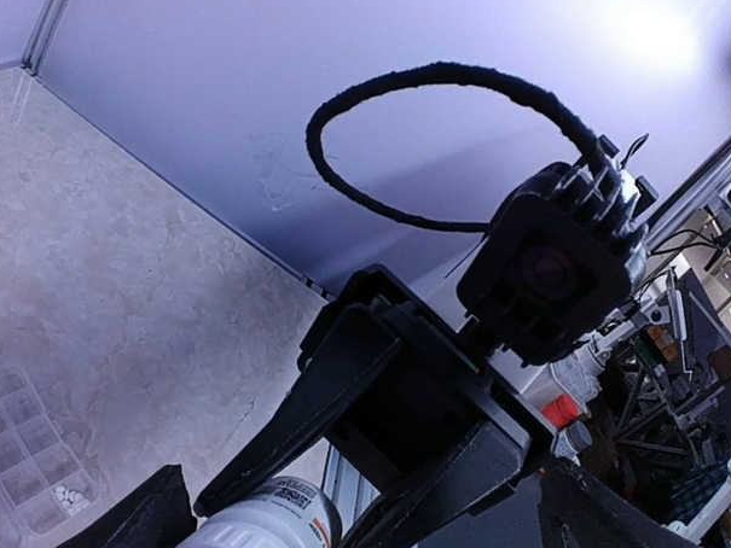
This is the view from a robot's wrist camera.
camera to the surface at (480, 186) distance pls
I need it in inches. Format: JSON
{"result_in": 24.2}

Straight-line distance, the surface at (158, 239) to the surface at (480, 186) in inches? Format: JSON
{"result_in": 17.8}

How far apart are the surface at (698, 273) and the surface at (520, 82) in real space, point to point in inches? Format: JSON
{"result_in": 191.3}

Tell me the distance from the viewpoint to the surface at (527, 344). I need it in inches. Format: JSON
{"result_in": 4.3}

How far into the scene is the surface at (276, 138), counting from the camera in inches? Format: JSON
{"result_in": 23.9}

